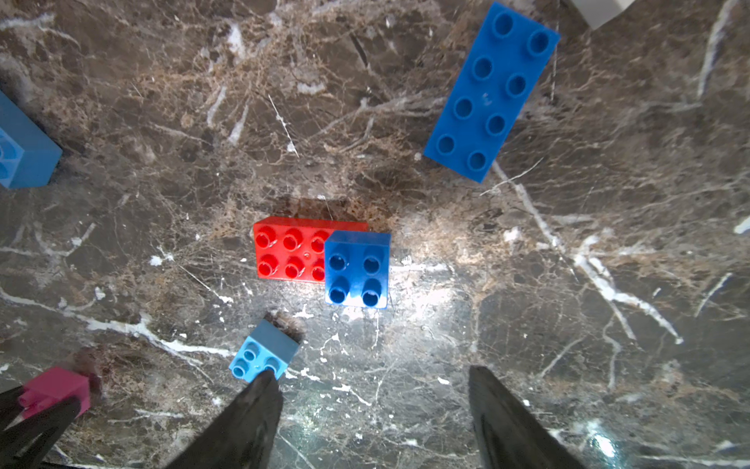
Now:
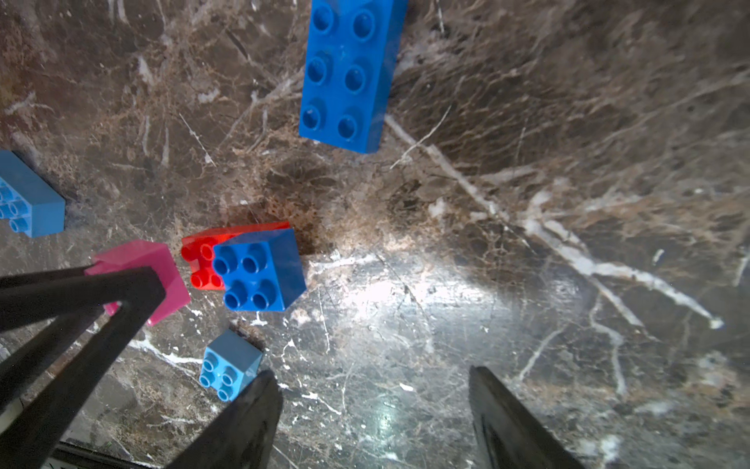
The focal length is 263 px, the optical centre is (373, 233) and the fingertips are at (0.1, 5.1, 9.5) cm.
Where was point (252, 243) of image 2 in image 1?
[371, 245]
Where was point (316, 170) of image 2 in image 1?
[410, 183]
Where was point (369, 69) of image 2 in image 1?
[510, 120]
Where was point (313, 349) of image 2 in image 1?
[359, 343]
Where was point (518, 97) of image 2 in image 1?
[594, 164]
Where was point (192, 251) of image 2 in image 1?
[268, 239]
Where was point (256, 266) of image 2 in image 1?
[378, 267]
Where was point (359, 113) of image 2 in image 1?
[491, 151]
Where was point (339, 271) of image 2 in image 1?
[407, 275]
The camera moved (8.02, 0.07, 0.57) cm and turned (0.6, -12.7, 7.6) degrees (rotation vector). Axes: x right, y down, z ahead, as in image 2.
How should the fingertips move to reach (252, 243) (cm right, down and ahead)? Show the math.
In image 1: (371, 245)
Lens distortion: small
Without the rotation = (371, 245) rotated by (-0.6, 12.7, -7.6) degrees = (432, 244)
Parallax in x = 432 - 252 = 180 px
Pixels from centre = 432 - 373 = 59 px
Depth = (focal length * move right - pixels from centre * move ahead) / parallax = (263 * 8.02 - 59 * 0.57) / 180 = (2109.26 - 33.63) / 180 = 2075.63 / 180 = 11.5 cm
Right of the camera = (x - centre x) * depth / focal length = (252 - 373) * 11.5 / 263 = -5.3 cm
Down from the camera = (y - centre y) * depth / focal length = (243 - 233) * 11.5 / 263 = 0.4 cm
Offset = (right, down, depth) - fingertips = (-5.3, 0.4, 11.5) - (0.1, 5.1, 9.5) = (-5.4, -4.7, 2.0) cm
Is that point where the fingertips would close? no
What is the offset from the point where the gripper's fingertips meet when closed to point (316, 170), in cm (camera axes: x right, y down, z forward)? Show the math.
In image 1: (410, 183)
Lens distortion: small
Without the rotation = (410, 183) rotated by (-0.6, 12.7, -7.6) degrees = (465, 174)
Parallax in x = 465 - 316 = 149 px
Pixels from centre = 465 - 373 = 92 px
Depth = (focal length * move right - pixels from centre * move ahead) / parallax = (263 * 8.02 - 92 * 0.57) / 149 = (2109.26 - 52.44) / 149 = 2056.82 / 149 = 13.8 cm
Right of the camera ≈ -3.0 cm
Down from the camera ≈ -3.1 cm
Offset = (right, down, depth) - fingertips = (-3.0, -3.1, 13.8) - (0.1, 5.1, 9.5) = (-3.1, -8.2, 4.3) cm
Is that point where the fingertips would close? no
